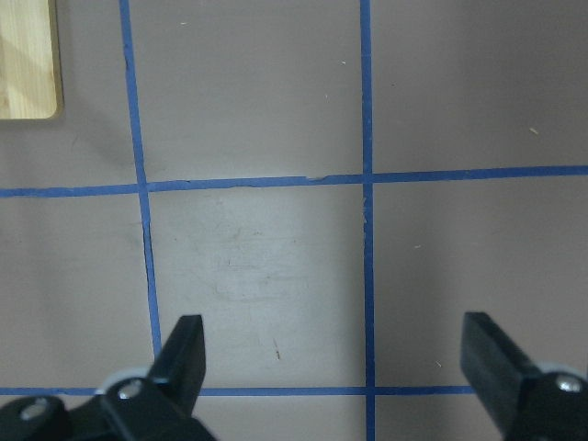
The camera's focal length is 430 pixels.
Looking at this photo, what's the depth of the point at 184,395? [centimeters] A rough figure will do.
The camera is 12 centimeters from the point at 184,395.
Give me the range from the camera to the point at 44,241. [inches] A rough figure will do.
Roughly 19 inches from the viewpoint.
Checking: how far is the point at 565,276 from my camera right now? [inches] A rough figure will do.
It's 18 inches away.
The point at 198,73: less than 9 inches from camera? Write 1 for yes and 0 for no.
0
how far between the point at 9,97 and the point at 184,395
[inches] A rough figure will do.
My estimate is 18 inches.
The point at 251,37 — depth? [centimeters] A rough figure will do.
Estimated at 43 centimeters.
